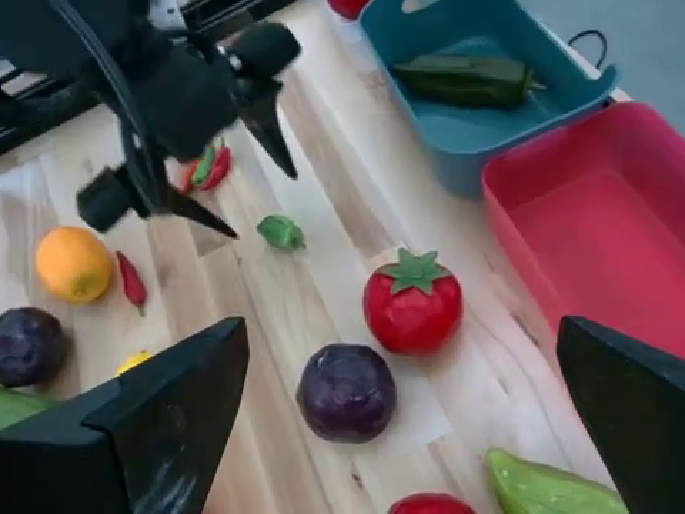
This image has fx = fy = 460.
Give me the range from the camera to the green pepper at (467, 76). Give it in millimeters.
408 millimeters from the camera.

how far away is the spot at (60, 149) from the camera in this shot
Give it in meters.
Roughly 0.565 meters.

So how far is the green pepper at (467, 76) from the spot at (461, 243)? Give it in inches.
6.1 inches

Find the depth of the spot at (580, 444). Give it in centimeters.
Its depth is about 28.5 centimeters.

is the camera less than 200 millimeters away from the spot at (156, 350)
Nope.

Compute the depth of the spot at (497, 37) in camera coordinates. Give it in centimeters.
It's 44.5 centimeters away.

